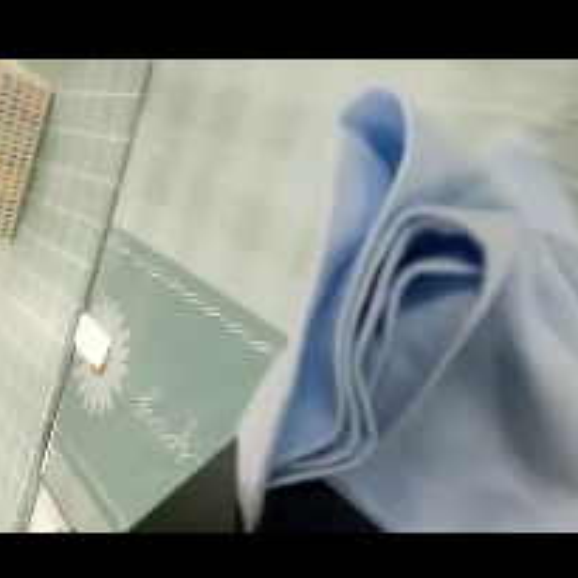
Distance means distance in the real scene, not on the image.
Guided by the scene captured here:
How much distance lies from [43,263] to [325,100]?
0.524m

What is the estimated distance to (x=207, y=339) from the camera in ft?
1.782

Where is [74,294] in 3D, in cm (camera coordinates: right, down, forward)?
(-25.6, 0.6, 75.9)

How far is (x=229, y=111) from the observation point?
1.830ft

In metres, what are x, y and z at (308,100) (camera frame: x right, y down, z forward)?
(0.014, -0.137, 0.483)

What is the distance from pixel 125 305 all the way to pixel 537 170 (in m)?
0.442

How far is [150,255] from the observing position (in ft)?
2.078

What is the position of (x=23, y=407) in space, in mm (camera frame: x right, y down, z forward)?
(-354, 158, 835)

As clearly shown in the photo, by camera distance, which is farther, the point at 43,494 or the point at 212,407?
the point at 43,494

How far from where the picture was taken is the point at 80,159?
0.797m

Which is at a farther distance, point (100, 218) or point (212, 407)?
point (100, 218)

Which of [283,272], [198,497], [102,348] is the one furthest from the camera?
[102,348]

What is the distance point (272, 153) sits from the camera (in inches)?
19.95

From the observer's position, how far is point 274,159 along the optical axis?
50.3cm

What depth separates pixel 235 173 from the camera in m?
0.541

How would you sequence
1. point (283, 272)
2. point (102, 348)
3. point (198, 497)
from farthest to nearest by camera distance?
point (102, 348)
point (283, 272)
point (198, 497)

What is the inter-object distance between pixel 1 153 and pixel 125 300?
1.292 feet

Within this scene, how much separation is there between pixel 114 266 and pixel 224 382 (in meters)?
0.241

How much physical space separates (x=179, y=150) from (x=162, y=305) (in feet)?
0.484

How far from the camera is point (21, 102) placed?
894mm

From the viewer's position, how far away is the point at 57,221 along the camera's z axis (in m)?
0.827

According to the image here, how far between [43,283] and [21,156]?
20.8 cm

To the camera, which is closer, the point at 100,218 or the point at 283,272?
the point at 283,272
